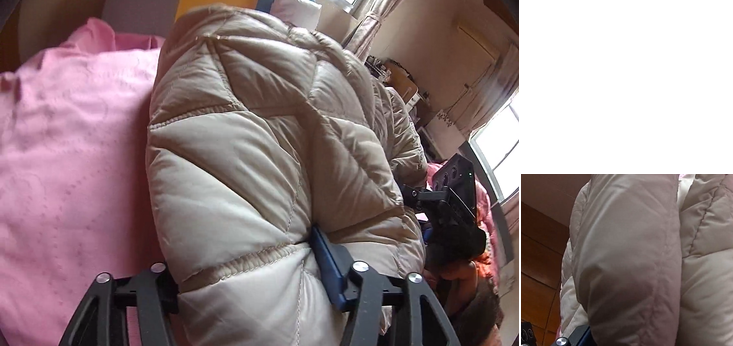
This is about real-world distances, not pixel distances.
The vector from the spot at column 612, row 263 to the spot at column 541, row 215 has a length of 76.3 inches.
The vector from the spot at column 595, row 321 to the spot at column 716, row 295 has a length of 2.4 inches.
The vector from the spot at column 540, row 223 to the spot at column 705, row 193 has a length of 72.9 inches.
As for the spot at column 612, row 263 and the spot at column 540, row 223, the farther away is the spot at column 540, row 223.
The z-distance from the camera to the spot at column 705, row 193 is 3.1 inches.
